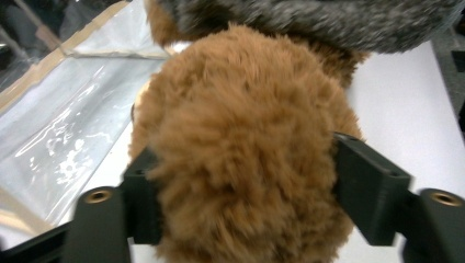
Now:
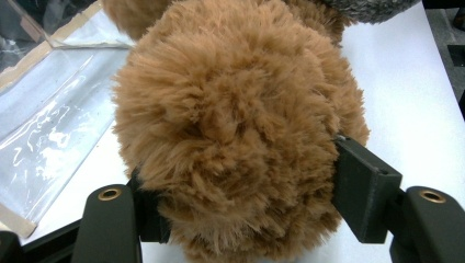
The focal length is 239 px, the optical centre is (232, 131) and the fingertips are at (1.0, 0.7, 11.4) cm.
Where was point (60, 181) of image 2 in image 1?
[77, 185]
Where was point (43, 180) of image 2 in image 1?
[60, 184]
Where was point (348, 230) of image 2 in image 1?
[355, 234]
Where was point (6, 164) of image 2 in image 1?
[24, 168]
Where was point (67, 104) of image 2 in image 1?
[81, 111]
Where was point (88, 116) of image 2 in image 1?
[101, 123]
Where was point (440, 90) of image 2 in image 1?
[439, 106]
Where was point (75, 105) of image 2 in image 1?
[89, 112]
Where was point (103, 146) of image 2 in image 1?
[116, 152]
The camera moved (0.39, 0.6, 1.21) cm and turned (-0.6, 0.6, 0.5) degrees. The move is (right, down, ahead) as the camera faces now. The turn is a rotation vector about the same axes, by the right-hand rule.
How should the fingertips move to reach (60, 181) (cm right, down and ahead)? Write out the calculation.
Match in image 1: (77, 185)
Lens distortion: small
Corrected for the turn = (77, 185) rotated by (0.6, -0.6, -0.5) degrees = (74, 184)
Shift in x = 74 - 60 = 14 px
Pixels from centre = 74 - 232 = -158 px
Depth = (focal length * move right - pixels from centre * move ahead) / shift = (239 * 0.39 - (-158) * 1.21) / 14 = (93.21 - (-191.18)) / 14 = 284.39 / 14 = 20.3 cm
Right of the camera: about -14.8 cm
Down from the camera: about 4.3 cm
Offset = (right, down, depth) - fingertips = (-14.8, 4.3, 20.3) - (1.0, 0.7, 11.4) = (-15.8, 3.6, 8.9) cm
Would closing now pinch that exact spot? no
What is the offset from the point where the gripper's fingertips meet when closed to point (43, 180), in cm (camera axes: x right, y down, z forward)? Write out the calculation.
Match in image 1: (60, 184)
Lens distortion: small
Corrected for the turn = (60, 184) rotated by (0.6, -0.6, -0.5) degrees = (57, 183)
Shift in x = 57 - 43 = 14 px
Pixels from centre = 57 - 232 = -175 px
Depth = (focal length * move right - pixels from centre * move ahead) / shift = (239 * 0.39 - (-175) * 1.21) / 14 = (93.21 - (-211.75)) / 14 = 304.96 / 14 = 21.8 cm
Right of the camera: about -17.5 cm
Down from the camera: about 4.5 cm
Offset = (right, down, depth) - fingertips = (-17.5, 4.5, 21.8) - (1.0, 0.7, 11.4) = (-18.5, 3.8, 10.4) cm
Would closing now pinch that exact spot? no
